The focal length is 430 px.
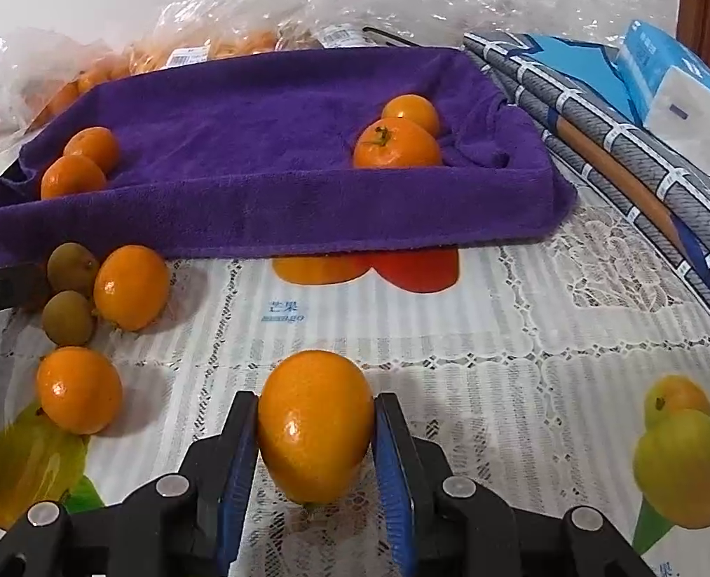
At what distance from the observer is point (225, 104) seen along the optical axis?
31.8 cm

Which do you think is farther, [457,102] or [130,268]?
[457,102]

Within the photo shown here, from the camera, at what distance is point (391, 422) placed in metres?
0.10

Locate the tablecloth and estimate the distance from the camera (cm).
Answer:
(518,380), 14.5 cm

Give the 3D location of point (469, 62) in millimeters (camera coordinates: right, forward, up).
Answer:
(90, 287, 170)

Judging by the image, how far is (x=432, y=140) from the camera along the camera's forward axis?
19.0cm

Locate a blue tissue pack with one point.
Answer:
(679, 92)

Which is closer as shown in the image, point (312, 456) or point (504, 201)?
point (312, 456)

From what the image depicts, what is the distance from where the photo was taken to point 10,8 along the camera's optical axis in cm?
35.6

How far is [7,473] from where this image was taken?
11.2 cm

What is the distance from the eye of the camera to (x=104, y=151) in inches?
9.44

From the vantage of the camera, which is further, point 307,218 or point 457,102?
point 457,102

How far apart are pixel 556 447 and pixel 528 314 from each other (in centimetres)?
5.8

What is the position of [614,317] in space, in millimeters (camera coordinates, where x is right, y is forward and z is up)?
(112, 162, -12)

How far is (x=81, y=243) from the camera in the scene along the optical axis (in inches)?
7.24

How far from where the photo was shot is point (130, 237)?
184mm

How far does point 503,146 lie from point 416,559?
0.684 ft

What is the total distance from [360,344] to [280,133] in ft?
0.57

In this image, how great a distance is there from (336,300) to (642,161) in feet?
0.57

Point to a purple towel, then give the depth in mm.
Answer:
[280,155], 248 mm
